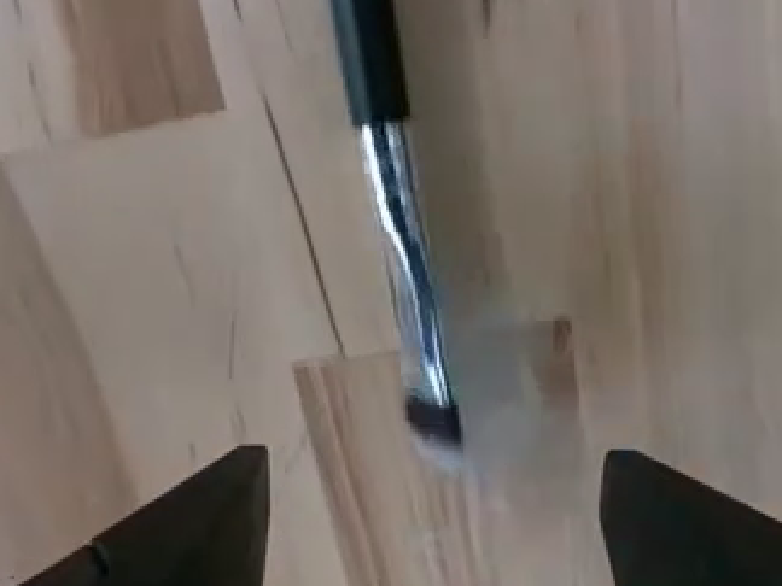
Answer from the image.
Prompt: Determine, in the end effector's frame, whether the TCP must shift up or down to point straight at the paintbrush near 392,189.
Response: Up

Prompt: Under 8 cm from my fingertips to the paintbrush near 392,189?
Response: Yes

